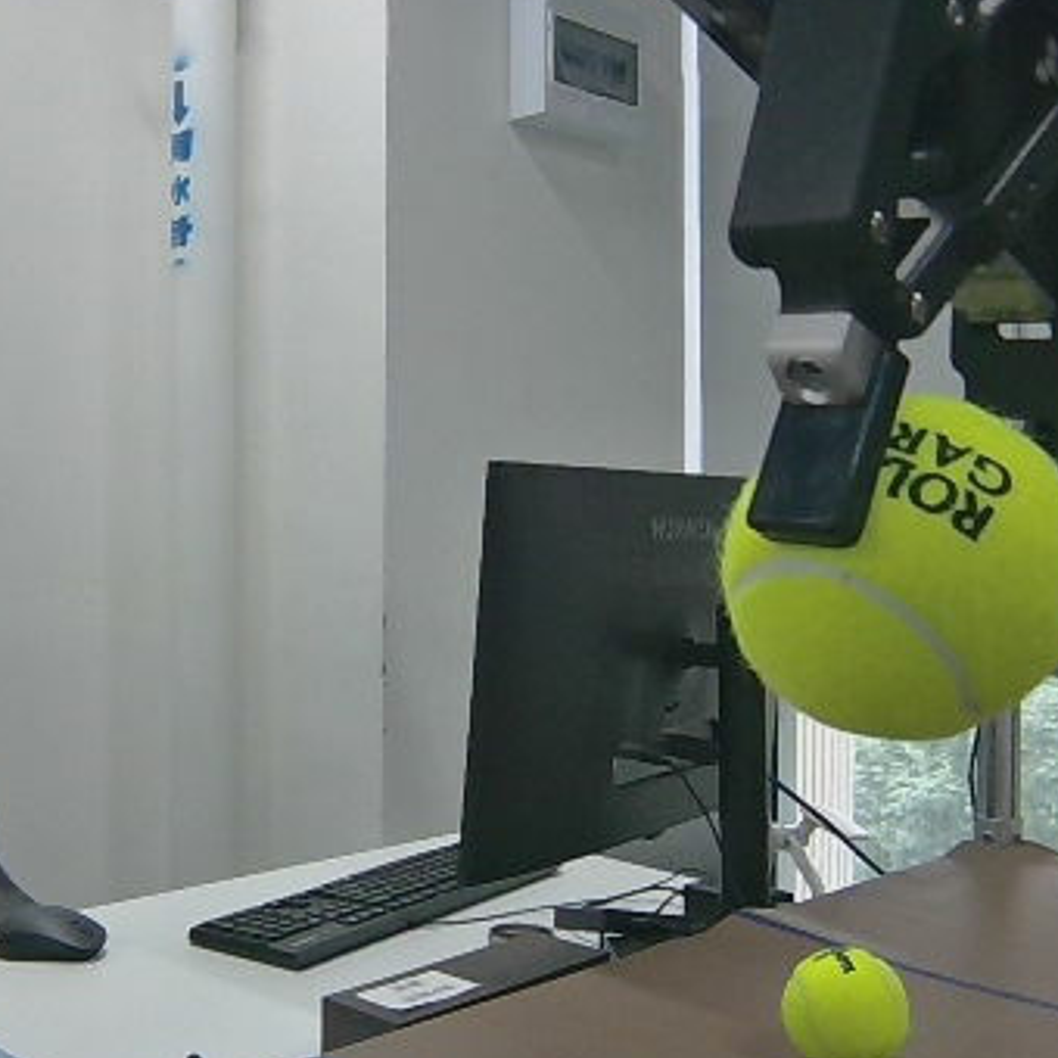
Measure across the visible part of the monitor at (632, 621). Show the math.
Physical span ≈ 31.5 cm
Opposite edges: (618, 844), (643, 472)
Apparent span = √((643 - 618)² + (844 - 472)²) = 373 px
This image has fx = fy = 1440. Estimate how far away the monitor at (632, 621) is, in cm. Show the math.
Distance from the camera = focal length · physical span / apparent span = 1440 · 31.5 / 373 = 121.6 cm
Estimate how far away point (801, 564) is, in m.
0.27
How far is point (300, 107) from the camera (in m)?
2.60
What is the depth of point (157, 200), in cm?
287.7
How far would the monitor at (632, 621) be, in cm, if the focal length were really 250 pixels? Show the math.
Distance from the camera = focal length · physical span / apparent span = 250 · 31.5 / 373 = 21.1 cm
